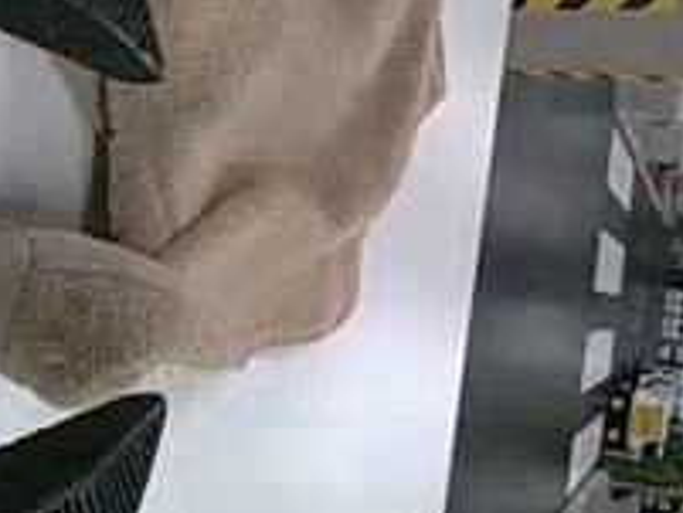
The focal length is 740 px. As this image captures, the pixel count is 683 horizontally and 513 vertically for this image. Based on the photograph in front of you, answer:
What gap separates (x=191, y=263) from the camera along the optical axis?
243mm

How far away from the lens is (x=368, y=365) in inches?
17.64

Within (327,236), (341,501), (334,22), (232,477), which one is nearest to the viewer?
(334,22)

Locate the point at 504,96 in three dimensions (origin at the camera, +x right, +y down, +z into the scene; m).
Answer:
(0.753, -0.736, 3.315)

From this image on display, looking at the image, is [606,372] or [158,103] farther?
[606,372]

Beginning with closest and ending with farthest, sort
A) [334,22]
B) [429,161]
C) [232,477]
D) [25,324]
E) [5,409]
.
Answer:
[25,324]
[5,409]
[334,22]
[232,477]
[429,161]

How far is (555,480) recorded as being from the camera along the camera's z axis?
5824 millimetres

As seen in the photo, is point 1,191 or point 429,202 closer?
point 1,191

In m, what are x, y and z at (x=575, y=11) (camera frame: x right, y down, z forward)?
(0.722, -0.756, 2.179)

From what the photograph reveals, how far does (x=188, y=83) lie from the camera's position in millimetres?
226

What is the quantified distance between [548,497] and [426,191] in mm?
5648

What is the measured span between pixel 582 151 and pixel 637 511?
22.368ft

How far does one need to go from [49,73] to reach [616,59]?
8.768ft

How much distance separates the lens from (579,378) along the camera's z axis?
6.310 metres

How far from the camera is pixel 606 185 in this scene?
20.937 feet

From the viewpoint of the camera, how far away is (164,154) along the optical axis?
228 millimetres

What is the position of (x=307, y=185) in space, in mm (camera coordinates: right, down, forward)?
(-12, -28, 292)

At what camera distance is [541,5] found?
2.189 meters

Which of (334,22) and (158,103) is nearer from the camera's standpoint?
(158,103)

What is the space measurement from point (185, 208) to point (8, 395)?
0.244 ft

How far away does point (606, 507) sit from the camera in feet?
26.769

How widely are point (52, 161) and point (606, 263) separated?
7204 millimetres

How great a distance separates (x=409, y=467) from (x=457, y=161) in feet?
0.738
